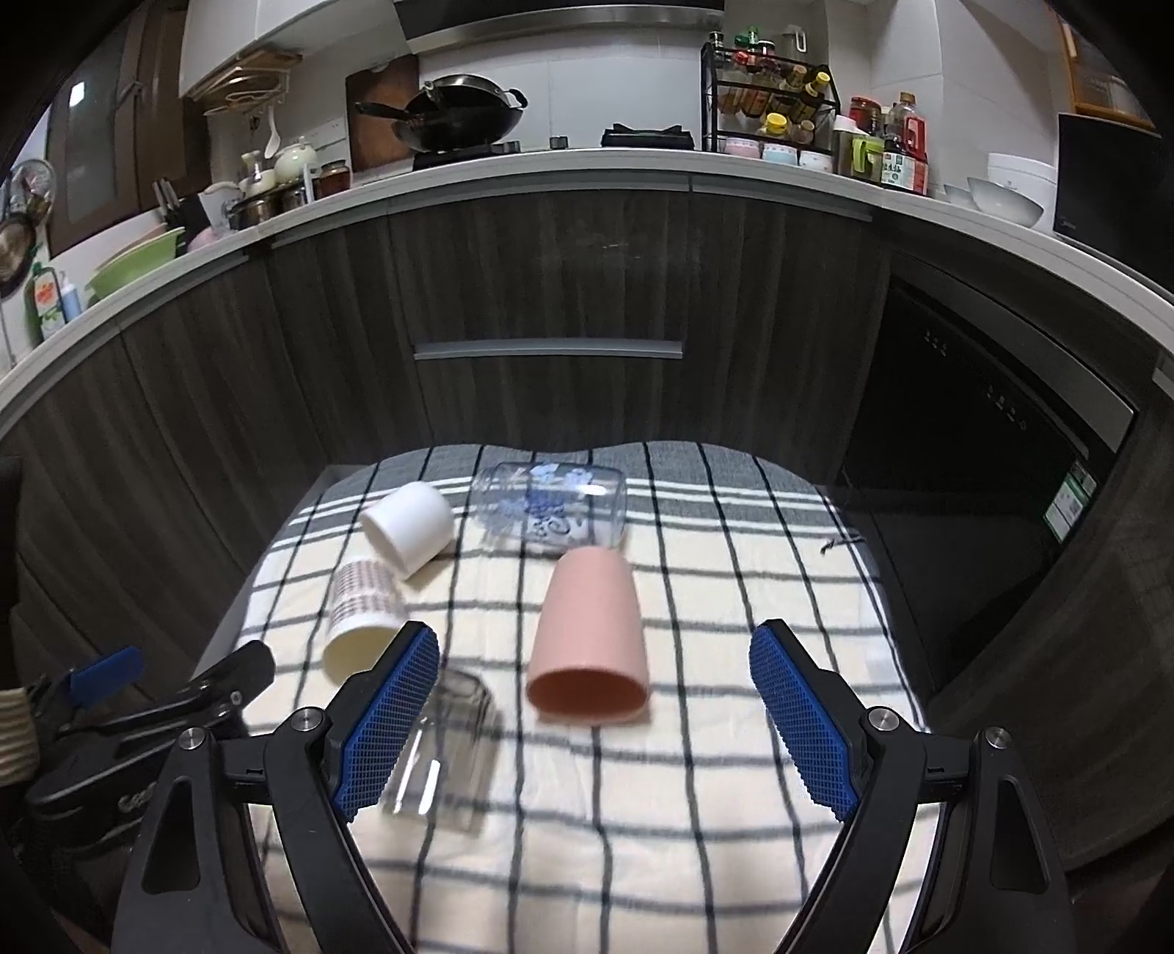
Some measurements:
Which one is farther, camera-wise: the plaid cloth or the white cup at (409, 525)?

white cup

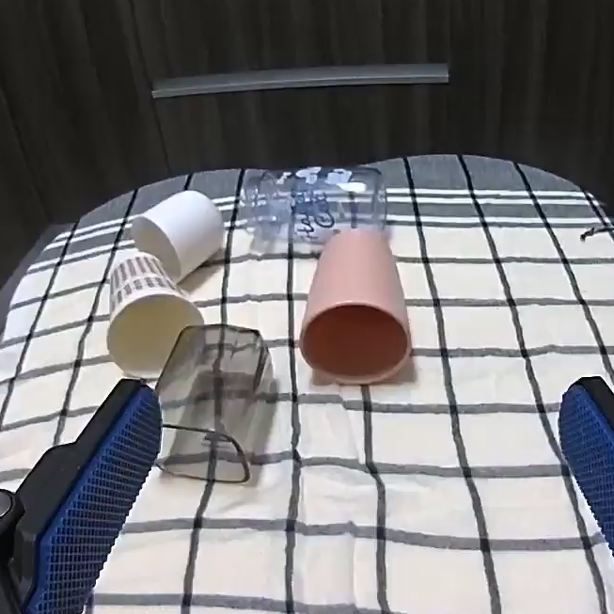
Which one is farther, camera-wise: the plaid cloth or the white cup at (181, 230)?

white cup

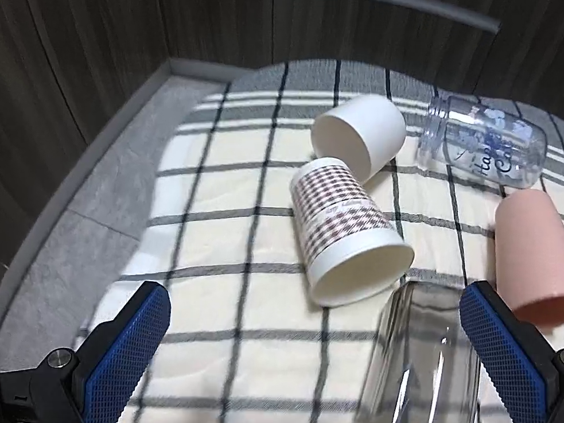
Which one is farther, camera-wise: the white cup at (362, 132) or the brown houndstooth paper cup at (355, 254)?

white cup

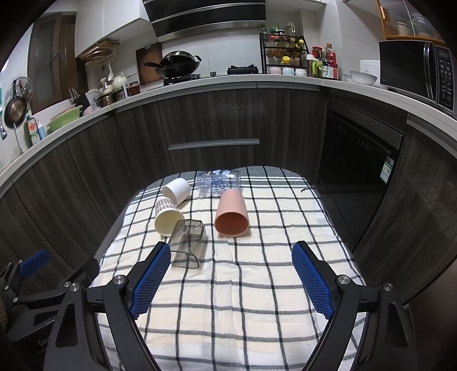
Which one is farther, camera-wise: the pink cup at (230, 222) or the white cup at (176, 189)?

white cup

